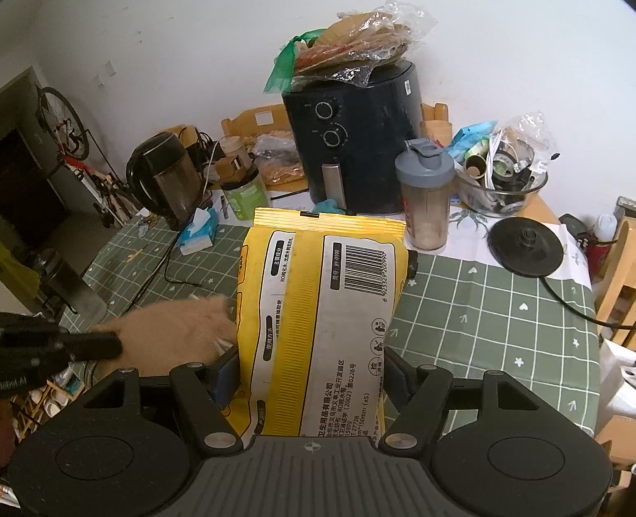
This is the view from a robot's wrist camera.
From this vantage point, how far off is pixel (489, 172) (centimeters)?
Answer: approximately 44.9 centimeters
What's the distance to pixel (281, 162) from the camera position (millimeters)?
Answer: approximately 850 millimeters
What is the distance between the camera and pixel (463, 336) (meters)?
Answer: approximately 0.397 meters
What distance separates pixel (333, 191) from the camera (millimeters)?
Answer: approximately 548 millimeters
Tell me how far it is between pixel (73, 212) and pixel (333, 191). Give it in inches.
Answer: approximately 178.2 inches
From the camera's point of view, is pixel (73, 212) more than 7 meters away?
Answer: no
